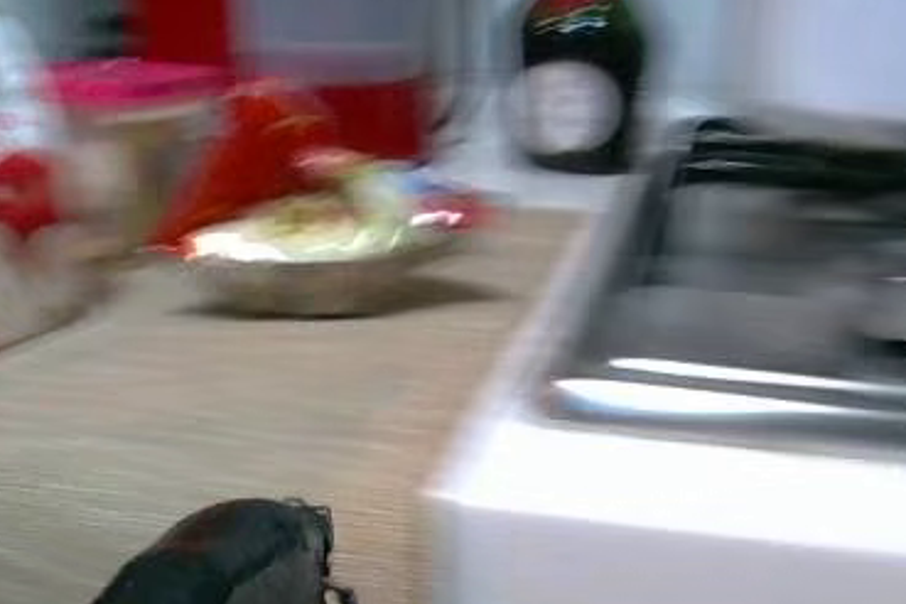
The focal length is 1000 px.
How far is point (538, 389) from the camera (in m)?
0.276
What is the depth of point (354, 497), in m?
0.211
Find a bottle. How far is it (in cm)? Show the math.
Position in the image: (580, 33)
Opposite edges: (526, 11), (638, 24)
Size in the image = sqrt((638 - 526)^2 + (24 - 11)^2) = 113 px
Actual size: about 6.8 cm
Depth = focal length * actual size / size in the image = 1000 * 6.8 / 113 = 60.2 cm
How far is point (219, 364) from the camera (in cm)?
27.6
